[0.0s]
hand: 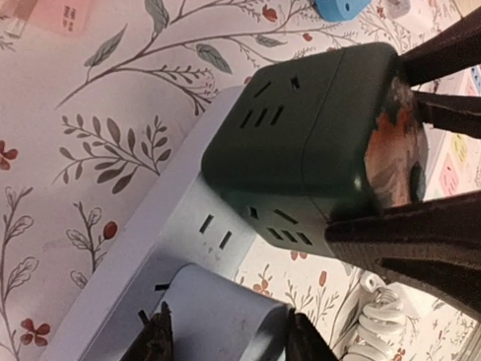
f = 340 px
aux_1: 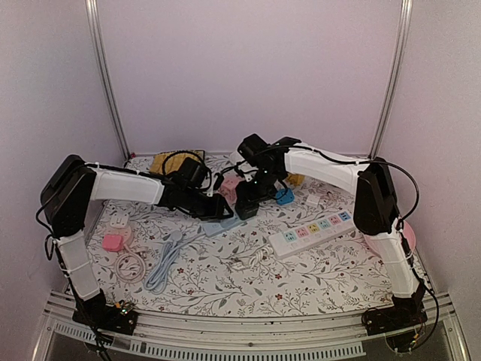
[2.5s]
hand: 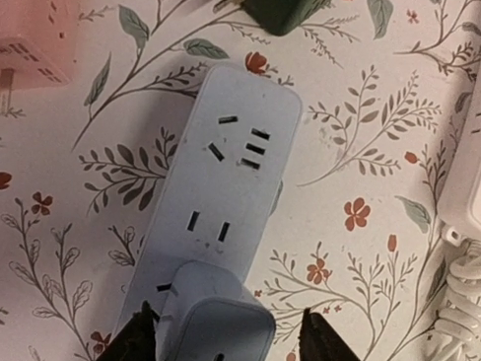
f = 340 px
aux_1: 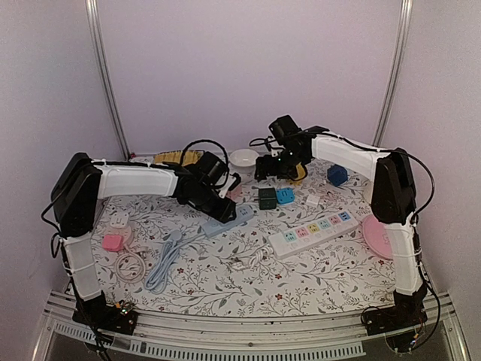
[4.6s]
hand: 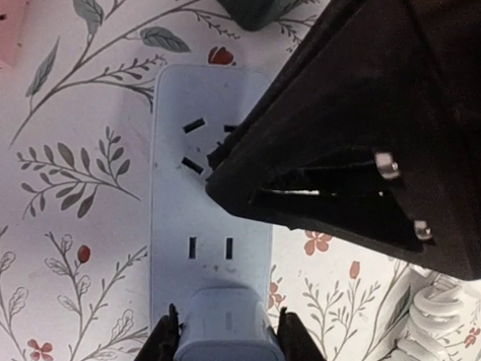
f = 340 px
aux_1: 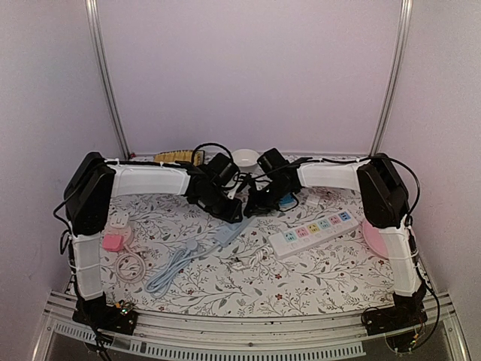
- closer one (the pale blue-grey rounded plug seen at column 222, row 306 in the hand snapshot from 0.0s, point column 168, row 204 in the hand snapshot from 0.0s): pale blue-grey rounded plug seen at column 222, row 306 in the hand snapshot from 0.0s
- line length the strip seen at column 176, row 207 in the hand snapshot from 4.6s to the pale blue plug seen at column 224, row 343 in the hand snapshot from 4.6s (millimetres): 53
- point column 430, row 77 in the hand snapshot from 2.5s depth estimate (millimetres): 181
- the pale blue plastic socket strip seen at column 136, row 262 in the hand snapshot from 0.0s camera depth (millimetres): 107
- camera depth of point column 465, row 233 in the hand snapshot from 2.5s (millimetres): 166
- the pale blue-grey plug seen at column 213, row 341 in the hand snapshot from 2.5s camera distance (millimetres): 87
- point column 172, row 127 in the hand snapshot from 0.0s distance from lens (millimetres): 153
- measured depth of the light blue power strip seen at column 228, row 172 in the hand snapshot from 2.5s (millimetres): 132
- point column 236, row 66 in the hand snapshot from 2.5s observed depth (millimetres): 161
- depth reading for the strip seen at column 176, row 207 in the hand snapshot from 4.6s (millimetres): 112
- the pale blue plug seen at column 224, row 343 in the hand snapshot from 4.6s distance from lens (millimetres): 71
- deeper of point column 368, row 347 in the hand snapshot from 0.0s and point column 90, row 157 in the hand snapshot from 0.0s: point column 368, row 347 in the hand snapshot from 0.0s
